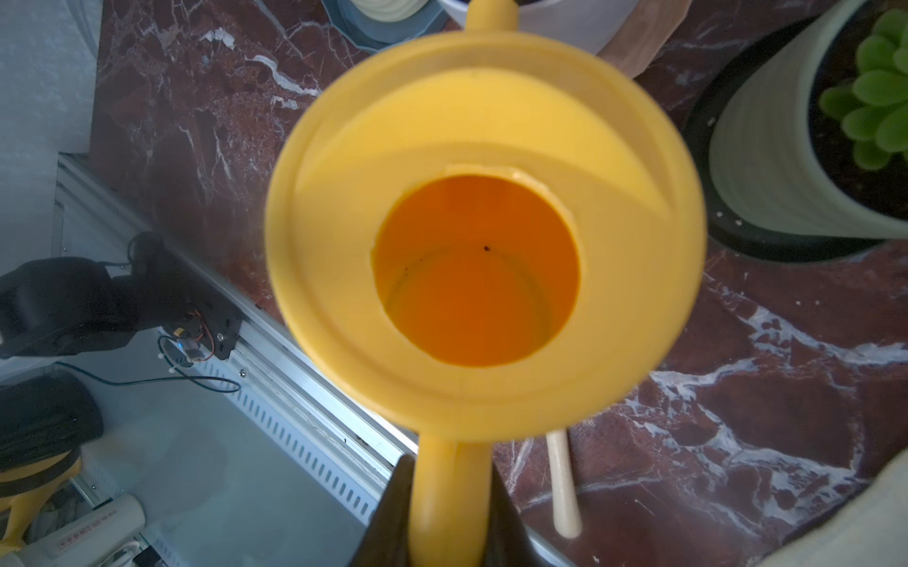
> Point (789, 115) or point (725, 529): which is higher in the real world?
point (789, 115)
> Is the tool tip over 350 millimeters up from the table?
no
